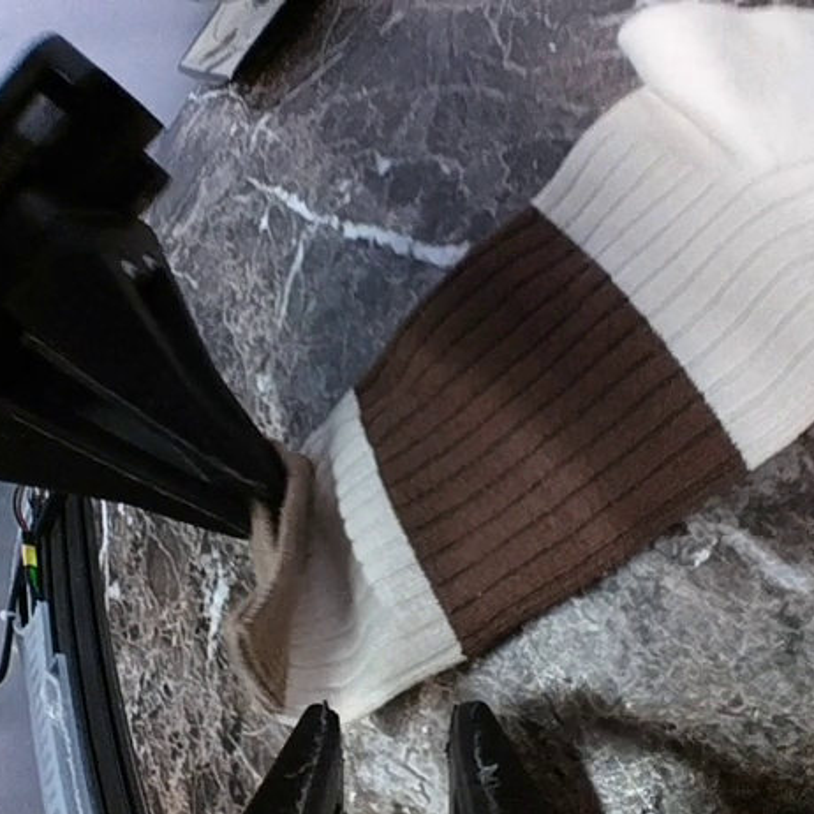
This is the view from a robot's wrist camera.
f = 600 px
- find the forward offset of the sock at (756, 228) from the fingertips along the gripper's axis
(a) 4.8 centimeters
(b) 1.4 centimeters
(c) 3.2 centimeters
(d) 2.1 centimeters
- c
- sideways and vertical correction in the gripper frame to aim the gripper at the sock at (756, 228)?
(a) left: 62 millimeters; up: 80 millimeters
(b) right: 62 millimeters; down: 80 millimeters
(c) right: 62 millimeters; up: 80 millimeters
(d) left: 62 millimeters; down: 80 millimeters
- c
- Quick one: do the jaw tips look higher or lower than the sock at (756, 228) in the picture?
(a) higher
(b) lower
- b
